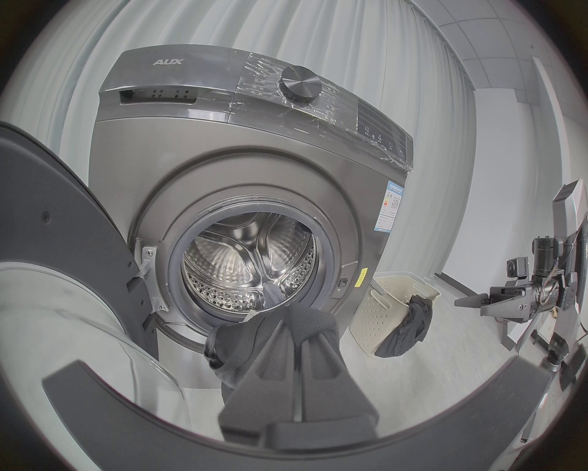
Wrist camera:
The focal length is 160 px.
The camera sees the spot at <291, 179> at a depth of 235 mm.
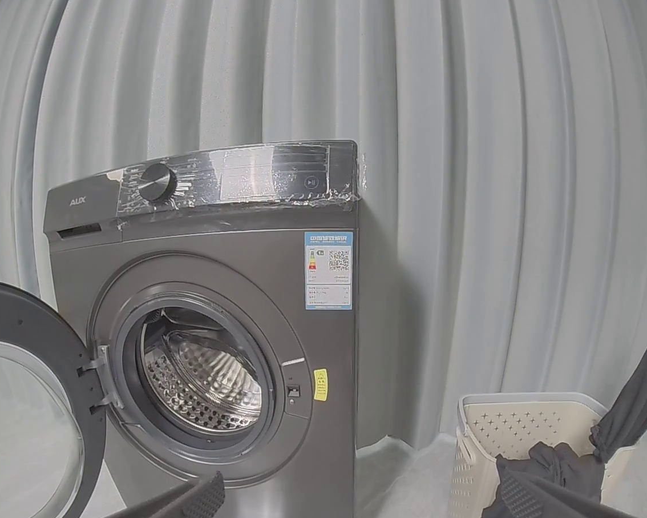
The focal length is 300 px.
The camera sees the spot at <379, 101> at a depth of 807 mm.
